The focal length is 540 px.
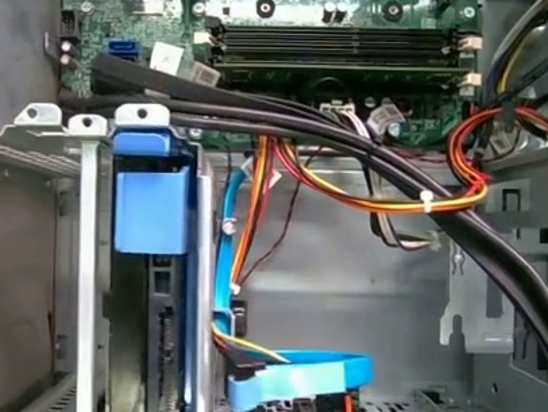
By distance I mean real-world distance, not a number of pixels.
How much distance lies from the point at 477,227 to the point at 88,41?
9.26 inches

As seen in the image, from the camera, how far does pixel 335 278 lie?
0.328 metres

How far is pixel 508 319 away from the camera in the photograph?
27.2 centimetres

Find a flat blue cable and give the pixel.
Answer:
(303, 378)

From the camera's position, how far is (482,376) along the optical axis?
1.004 feet

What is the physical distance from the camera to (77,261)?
31.8 centimetres

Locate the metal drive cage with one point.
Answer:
(78, 303)

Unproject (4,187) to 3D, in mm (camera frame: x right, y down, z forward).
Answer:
(-127, -9, 242)

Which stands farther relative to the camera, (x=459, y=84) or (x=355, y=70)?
(x=459, y=84)

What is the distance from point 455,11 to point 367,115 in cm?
8.3

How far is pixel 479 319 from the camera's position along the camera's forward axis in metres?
0.272

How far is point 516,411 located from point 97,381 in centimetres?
20.7

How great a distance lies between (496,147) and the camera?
0.314m

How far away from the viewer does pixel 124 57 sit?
30.4cm

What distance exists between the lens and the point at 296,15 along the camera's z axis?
31.8 cm

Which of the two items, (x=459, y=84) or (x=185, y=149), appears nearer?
(x=185, y=149)

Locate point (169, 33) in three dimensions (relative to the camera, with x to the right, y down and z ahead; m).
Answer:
(-0.062, -0.101, 0.313)

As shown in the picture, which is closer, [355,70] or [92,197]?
[92,197]

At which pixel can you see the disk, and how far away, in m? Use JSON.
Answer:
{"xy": [157, 345], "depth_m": 0.172}

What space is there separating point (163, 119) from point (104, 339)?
7.5cm
